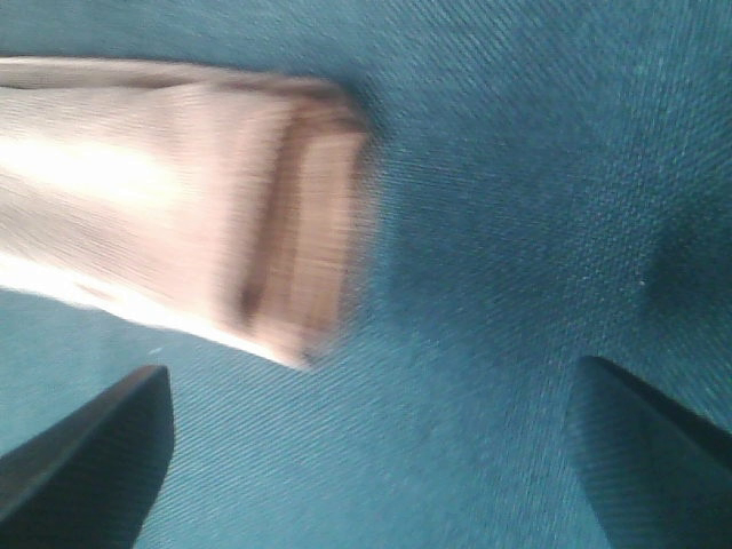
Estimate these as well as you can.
Pixel column 349, row 466 is how far from the camera? Use centimeters. No need to be exact. Tell me briefly. 20 centimeters or so.
For this image, is the camera closer to pixel column 420, row 105 or not, when compared with pixel column 154, row 376? Answer yes or no. no
Distance, pixel column 420, row 105 to pixel column 241, row 448? Use centimeters. No need to be exact. Tell me briefly. About 15 centimeters.
How far into the scene is pixel column 235, row 498, counting from the camera? Use centimeters. No need to be exact. Answer in a sentence. That's 23 centimeters.
